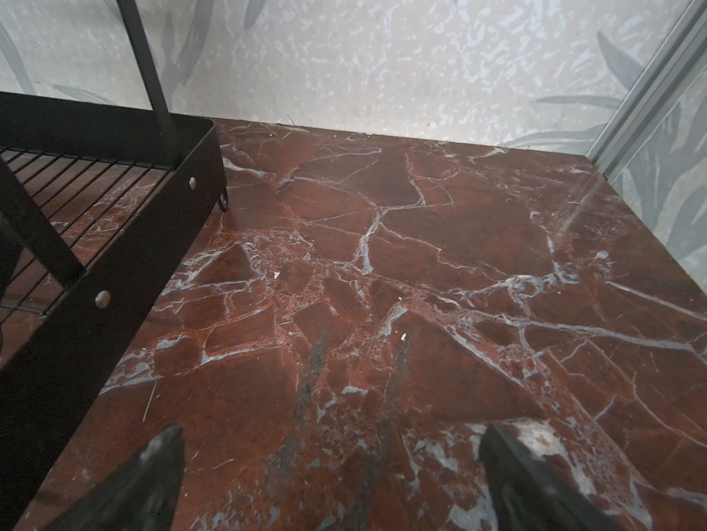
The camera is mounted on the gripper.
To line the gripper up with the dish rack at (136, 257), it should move 0.110 m left and 0.018 m up.
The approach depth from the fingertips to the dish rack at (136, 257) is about 0.088 m.
